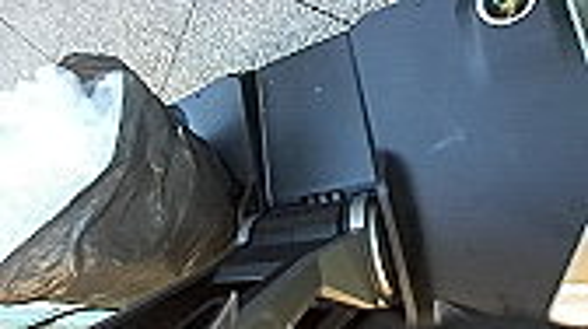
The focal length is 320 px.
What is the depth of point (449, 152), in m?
0.375
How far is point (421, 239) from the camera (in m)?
0.378
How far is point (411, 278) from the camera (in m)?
0.380
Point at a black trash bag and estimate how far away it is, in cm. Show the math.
Location: (145, 229)
Edge pixels: (100, 306), (160, 105)
Size in pixels = √((160 - 100)² + (306 - 105)²) = 210 px
True size ≈ 22.9 cm
Depth = focal length × true size / size in pixels = 320 × 22.9 / 210 = 34.9 cm
